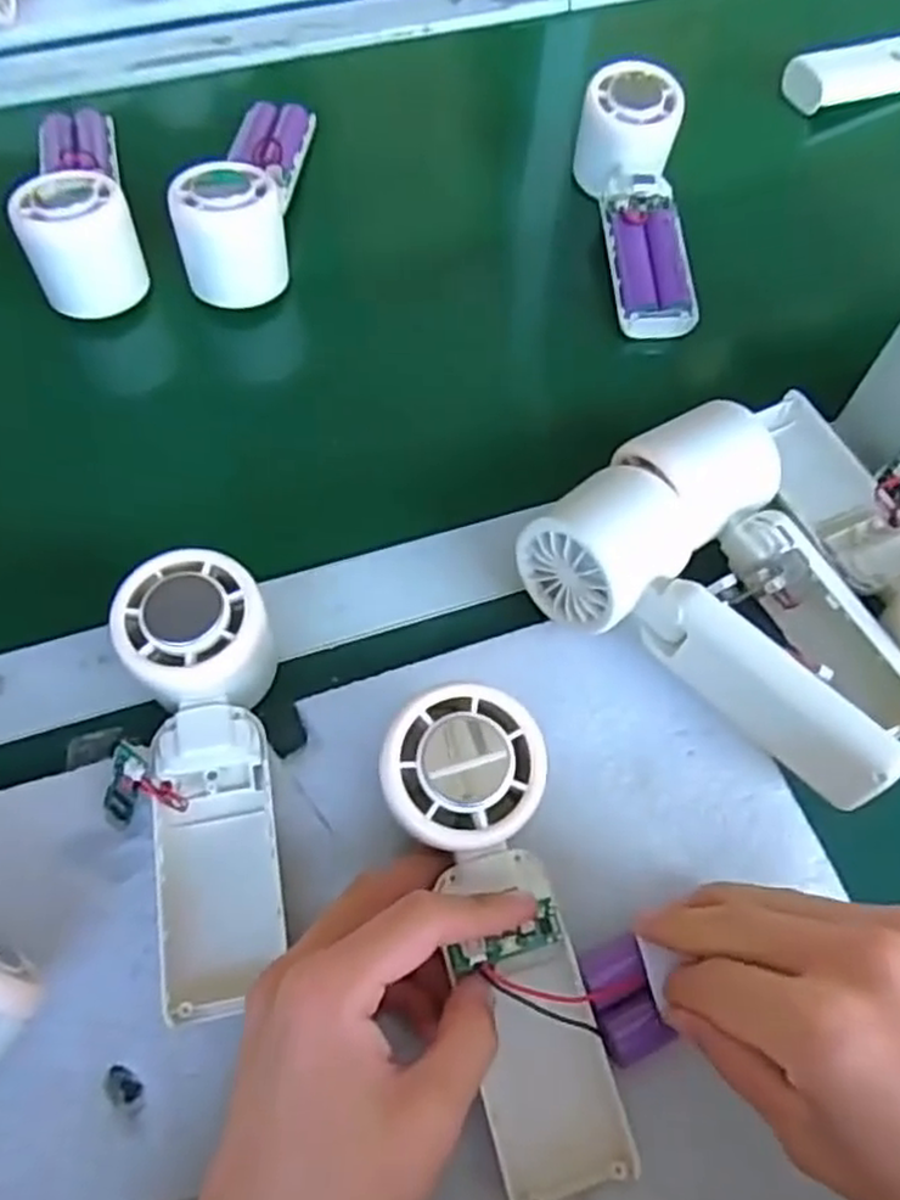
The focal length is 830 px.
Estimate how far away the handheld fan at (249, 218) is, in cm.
47.8
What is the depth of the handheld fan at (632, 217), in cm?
48.6
